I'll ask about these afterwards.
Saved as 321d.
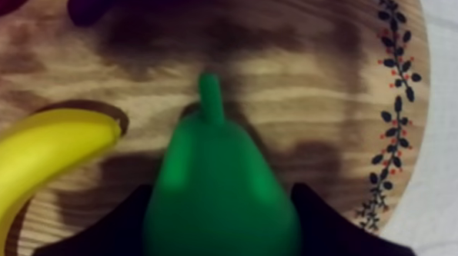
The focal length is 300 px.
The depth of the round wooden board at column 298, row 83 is 5.2 inches.
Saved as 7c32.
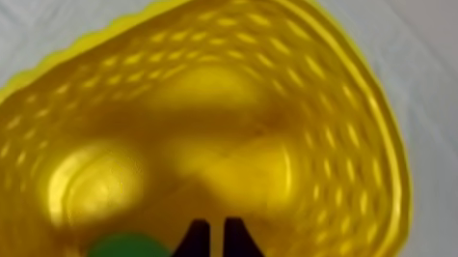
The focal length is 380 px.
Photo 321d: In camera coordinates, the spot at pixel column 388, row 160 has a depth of 5.5 inches.
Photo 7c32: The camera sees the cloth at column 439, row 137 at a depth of 12.9 inches.
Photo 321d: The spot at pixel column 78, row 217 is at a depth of 5.0 inches.
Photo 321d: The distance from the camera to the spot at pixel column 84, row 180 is 5.0 inches.
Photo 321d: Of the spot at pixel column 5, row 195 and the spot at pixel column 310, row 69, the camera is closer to the spot at pixel column 5, row 195.
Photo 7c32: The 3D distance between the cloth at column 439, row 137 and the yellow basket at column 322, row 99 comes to 7.2 inches.
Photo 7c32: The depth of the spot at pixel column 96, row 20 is 9.7 inches.
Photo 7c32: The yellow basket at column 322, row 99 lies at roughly 8.9 inches from the camera.
